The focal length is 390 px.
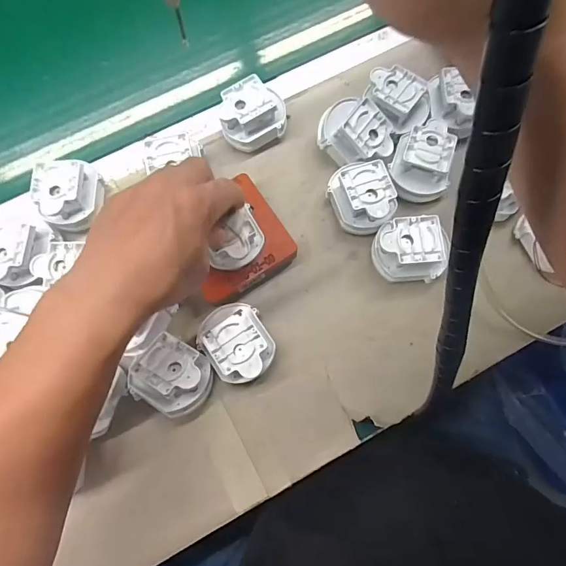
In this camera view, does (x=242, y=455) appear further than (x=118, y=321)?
Yes

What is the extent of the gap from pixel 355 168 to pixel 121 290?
0.800 feet

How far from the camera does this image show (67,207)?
14.65 inches

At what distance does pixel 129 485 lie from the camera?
348 millimetres

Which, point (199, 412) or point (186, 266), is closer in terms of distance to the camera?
point (186, 266)

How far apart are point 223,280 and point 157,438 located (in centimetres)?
15.6

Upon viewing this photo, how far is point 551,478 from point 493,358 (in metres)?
0.638

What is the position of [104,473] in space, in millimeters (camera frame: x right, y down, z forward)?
(-157, 167, 346)

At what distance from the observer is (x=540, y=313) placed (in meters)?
0.421

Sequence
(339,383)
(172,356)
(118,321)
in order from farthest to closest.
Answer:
(339,383)
(172,356)
(118,321)

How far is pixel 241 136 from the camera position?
0.410 metres

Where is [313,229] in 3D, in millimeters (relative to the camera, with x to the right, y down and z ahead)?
(32, -56, 414)

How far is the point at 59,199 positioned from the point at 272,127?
0.219 m

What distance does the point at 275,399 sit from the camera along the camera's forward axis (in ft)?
1.217

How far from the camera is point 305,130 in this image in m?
0.441

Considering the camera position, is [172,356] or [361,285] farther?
[361,285]

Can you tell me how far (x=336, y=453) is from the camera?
35.6cm

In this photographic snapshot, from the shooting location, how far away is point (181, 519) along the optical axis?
1.131 ft

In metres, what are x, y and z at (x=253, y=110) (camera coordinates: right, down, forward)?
(-0.029, -0.172, 0.392)

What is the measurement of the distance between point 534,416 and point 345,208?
71.2 centimetres

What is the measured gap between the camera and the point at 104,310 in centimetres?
22.2

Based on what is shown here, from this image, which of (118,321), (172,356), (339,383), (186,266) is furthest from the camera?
(339,383)

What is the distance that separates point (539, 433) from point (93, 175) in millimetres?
926
